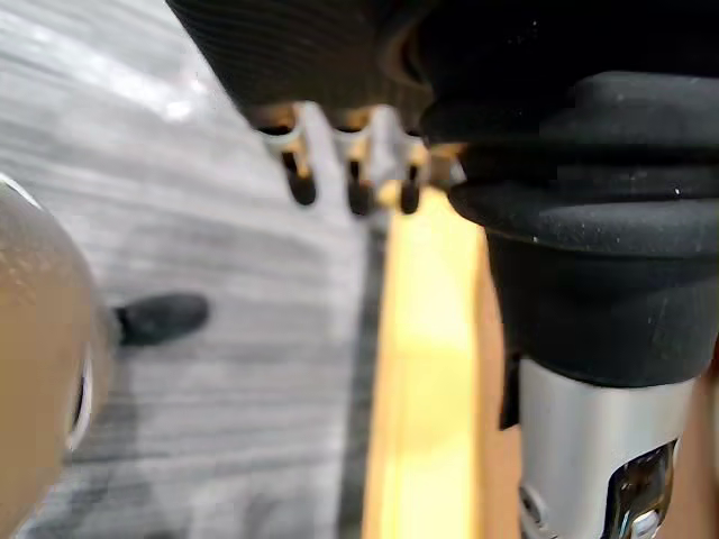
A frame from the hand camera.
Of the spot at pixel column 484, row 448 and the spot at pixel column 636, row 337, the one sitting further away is the spot at pixel column 484, row 448.
